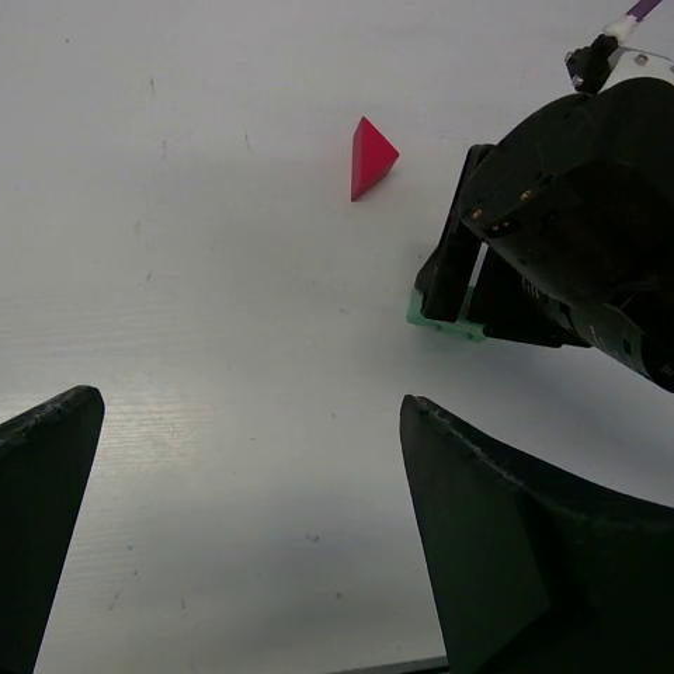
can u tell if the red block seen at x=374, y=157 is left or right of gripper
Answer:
right
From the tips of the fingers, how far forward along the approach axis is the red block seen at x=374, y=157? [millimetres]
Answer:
approx. 282 millimetres
